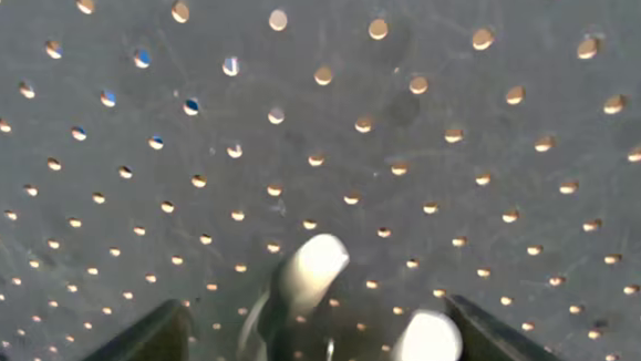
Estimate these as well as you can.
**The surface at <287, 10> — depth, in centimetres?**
About 9.1 cm

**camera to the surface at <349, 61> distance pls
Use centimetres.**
About 9.7 cm

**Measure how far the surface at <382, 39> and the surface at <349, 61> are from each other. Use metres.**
About 0.010 m

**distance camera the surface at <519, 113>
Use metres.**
About 0.101 m

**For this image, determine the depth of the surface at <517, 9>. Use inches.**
About 3.5 in

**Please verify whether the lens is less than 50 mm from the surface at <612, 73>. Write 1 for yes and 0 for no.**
0

